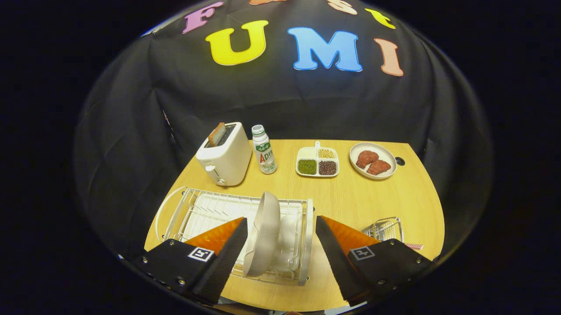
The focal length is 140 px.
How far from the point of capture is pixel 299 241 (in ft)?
1.006

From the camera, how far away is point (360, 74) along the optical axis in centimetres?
49.6

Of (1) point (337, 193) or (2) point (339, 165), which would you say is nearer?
(1) point (337, 193)

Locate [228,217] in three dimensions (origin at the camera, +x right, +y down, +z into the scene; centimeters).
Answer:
(-16.9, 18.8, 38.3)

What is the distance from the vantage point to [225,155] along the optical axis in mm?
398

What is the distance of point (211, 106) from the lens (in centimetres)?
62.5

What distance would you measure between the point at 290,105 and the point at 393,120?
634 millimetres

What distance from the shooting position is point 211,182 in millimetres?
514

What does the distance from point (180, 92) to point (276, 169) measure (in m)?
0.701

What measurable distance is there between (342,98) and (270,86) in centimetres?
35.6

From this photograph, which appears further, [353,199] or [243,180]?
[243,180]

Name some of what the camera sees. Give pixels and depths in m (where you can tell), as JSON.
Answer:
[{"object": "wooden table", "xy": [350, 197], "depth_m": 0.407}, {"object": "small bottle", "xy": [263, 149], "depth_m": 0.433}, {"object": "white toaster", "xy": [224, 154], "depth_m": 0.393}, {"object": "small wire basket", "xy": [385, 228]}, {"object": "white wire dish rack", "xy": [205, 210]}, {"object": "pale beige plate", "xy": [264, 234]}]

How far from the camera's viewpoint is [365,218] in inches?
13.32

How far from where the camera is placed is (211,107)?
2.067 ft

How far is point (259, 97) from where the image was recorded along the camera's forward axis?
2.014ft

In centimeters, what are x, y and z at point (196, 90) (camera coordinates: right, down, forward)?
(-44.9, -42.7, 54.1)

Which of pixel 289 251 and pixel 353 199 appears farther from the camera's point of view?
pixel 353 199

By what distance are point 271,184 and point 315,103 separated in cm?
48.9
